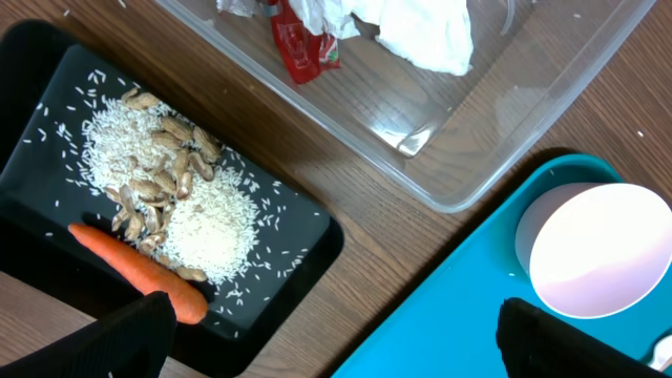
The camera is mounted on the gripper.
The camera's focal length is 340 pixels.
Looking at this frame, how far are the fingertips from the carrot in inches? 10.1
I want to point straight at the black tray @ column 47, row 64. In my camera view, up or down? up
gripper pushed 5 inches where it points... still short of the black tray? Yes.
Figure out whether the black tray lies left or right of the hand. left
